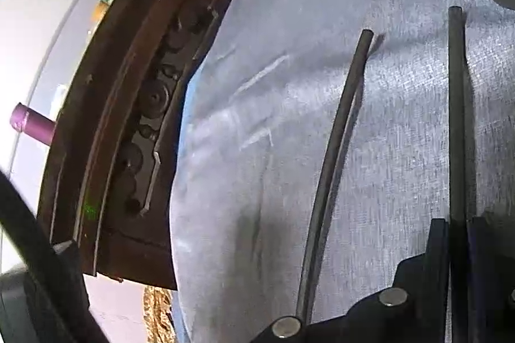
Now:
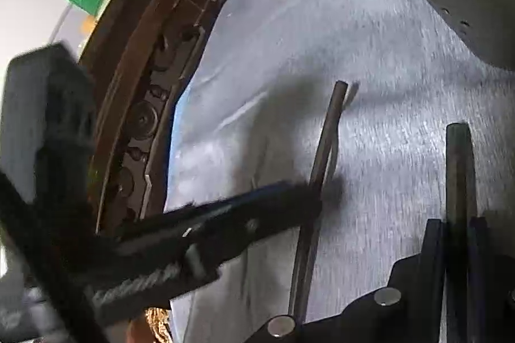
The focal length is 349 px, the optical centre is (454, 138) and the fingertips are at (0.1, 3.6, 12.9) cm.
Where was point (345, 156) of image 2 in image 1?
[368, 97]
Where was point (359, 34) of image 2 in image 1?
out of view
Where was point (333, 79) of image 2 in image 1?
[357, 32]
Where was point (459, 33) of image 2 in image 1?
out of view
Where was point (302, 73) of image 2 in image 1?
[323, 35]
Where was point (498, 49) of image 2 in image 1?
out of view
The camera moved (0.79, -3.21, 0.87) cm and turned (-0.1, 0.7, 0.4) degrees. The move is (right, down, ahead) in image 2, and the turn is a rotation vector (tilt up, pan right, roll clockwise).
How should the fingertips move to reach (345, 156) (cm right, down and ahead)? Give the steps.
Match in image 1: (368, 97)
Lens distortion: small
With the camera's turn undone = (368, 97) rotated by (0.1, -0.7, -0.4) degrees = (363, 97)
Parallax in y = 97 - 156 = -59 px
Pixels from centre = 97 - 138 = -41 px
Depth = (focal length * move down - pixels from centre * move ahead) / parallax = (349 * (-3.21) - (-41) * 0.87) / (-59) = (-1120.29 - (-35.67)) / (-59) = -1084.62 / (-59) = 18.4 cm
Right of the camera: about -6.0 cm
Down from the camera: about 1.0 cm
Offset = (right, down, depth) - fingertips = (-6.0, 1.0, 18.4) - (0.1, 3.6, 12.9) = (-6.1, -2.6, 5.5) cm
Would closing now pinch that exact spot? no
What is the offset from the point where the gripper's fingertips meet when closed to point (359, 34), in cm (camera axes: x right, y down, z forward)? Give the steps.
Match in image 1: out of view, so can't triangulate
Depth by eye: about 21.6 cm
Right of the camera: about -6.3 cm
Down from the camera: about -6.8 cm
Offset = (right, down, depth) - fingertips = (-6.3, -6.8, 21.6) - (0.1, 3.6, 12.9) = (-6.4, -10.4, 8.7) cm
Would closing now pinch that exact spot? no
